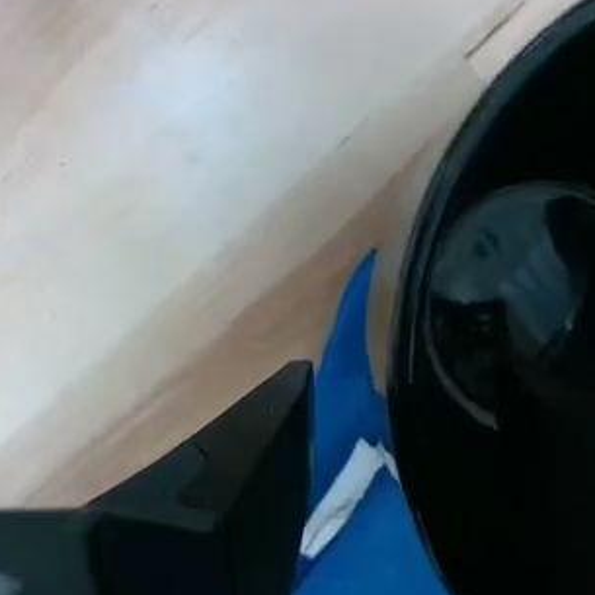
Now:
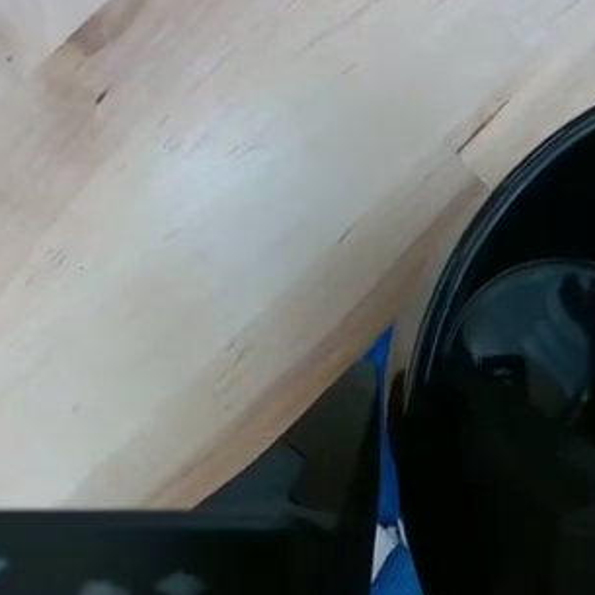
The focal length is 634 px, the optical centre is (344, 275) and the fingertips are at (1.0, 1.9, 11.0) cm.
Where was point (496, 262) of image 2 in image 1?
[483, 182]
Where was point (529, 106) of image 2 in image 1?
[549, 6]
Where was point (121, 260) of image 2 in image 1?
[106, 159]
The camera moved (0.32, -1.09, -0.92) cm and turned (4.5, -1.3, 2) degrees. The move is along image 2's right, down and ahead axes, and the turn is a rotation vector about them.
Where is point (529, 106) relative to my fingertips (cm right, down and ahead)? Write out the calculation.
Same point in image 1: (549, 6)
Lens distortion: small
With the camera's turn undone = (549, 6) rotated by (-4.5, 1.3, -2) degrees = (550, 54)
Parallax in y = 54 - 106 = -52 px
Pixels from centre = 54 - 275 = -221 px
Depth = (focal length * move down - pixels from centre * move ahead) / parallax = (634 * (-1.09) - (-221) * (-0.92)) / (-52) = (-691.06 - 203.32) / (-52) = -894.38 / (-52) = 17.2 cm
Right of the camera = (x - centre x) * depth / focal length = (529 - 344) * 17.2 / 634 = 5.0 cm
Down from the camera = (y - centre y) * depth / focal length = (106 - 275) * 17.2 / 634 = -4.6 cm
From the fingertips = (right, down, depth) - fingertips = (5.0, -4.6, 17.2) - (1.0, 1.9, 11.0) = (4.0, -6.5, 6.2) cm
Is that point where the fingertips would close? no
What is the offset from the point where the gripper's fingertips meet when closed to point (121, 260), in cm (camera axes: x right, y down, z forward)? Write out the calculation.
Same point in image 1: (106, 159)
Lens distortion: small
With the camera's turn undone = (106, 159) rotated by (-4.5, 1.3, -2) degrees = (122, 218)
Parallax in y = 218 - 260 = -42 px
Pixels from centre = 218 - 275 = -57 px
Depth = (focal length * move down - pixels from centre * move ahead) / parallax = (634 * (-1.09) - (-57) * (-0.92)) / (-42) = (-691.06 - 52.44) / (-42) = -743.5 / (-42) = 17.7 cm
Right of the camera = (x - centre x) * depth / focal length = (121 - 344) * 17.7 / 634 = -6.2 cm
Down from the camera = (y - centre y) * depth / focal length = (260 - 275) * 17.7 / 634 = -0.4 cm
From the fingertips = (right, down, depth) - fingertips = (-6.2, -0.4, 17.7) - (1.0, 1.9, 11.0) = (-7.2, -2.3, 6.7) cm
Is that point where the fingertips would close? no
